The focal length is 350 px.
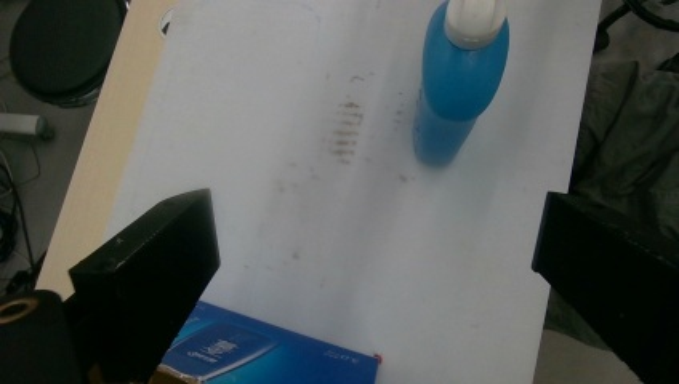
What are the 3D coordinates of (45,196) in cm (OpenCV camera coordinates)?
(-105.0, 1.3, 122.9)

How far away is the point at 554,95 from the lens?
36.4 cm

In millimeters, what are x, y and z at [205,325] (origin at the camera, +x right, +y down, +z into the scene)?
(-121, 121, 313)

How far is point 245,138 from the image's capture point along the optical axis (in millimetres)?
413

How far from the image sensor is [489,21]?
19.3 cm

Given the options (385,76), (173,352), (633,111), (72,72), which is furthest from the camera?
(72,72)

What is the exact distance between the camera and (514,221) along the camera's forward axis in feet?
1.152

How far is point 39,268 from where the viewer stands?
1.186 meters

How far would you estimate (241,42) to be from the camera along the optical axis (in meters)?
0.434

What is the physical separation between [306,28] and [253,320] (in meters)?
0.345

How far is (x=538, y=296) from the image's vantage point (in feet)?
1.106

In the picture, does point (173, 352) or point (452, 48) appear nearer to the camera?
point (452, 48)

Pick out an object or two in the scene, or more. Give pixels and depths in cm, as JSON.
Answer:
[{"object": "bottle", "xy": [460, 79], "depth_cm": 22.6}]

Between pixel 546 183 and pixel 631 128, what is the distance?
0.187 metres

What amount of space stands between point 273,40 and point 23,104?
142.7cm

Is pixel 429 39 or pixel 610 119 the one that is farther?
pixel 610 119

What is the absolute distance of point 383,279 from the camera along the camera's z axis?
1.190 feet

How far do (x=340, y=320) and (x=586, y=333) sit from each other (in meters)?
0.308
